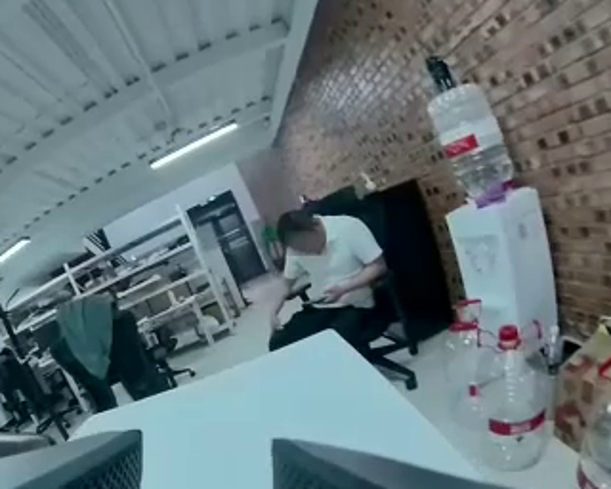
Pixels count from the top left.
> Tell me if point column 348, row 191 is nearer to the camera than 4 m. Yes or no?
Yes
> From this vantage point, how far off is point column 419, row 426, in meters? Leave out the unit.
0.33
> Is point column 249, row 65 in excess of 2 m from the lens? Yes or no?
Yes
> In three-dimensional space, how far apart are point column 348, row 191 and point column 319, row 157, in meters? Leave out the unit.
1.52
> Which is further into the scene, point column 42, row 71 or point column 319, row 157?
point column 319, row 157
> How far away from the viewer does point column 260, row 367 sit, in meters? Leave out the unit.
0.66
